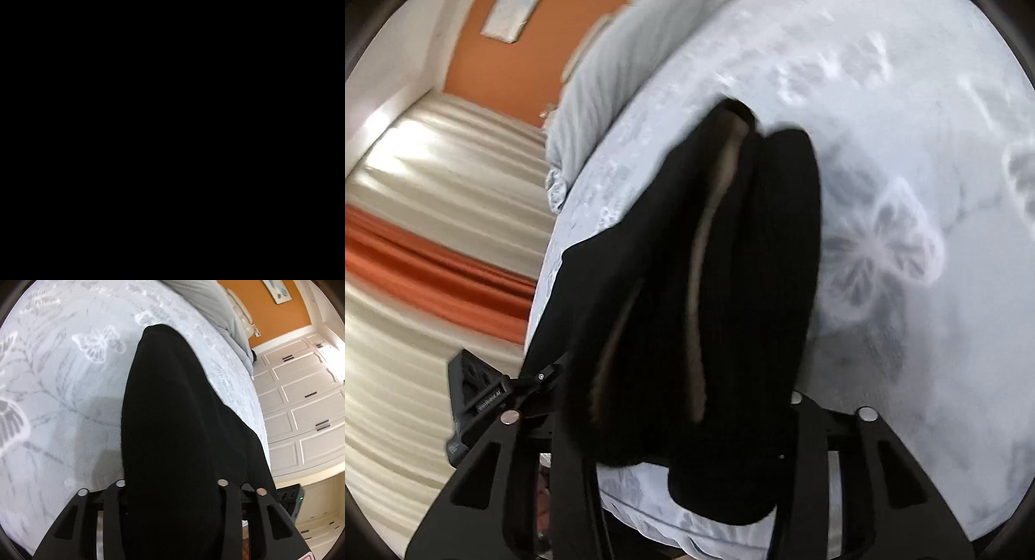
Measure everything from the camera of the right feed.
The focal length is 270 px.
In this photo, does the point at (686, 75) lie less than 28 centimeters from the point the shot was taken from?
no
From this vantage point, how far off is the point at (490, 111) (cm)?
157.1 centimeters
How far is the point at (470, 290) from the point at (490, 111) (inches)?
70.1 inches
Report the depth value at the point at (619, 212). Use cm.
37.3 centimeters
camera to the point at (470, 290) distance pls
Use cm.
113.4 centimeters
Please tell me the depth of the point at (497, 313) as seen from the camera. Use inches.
47.5 inches
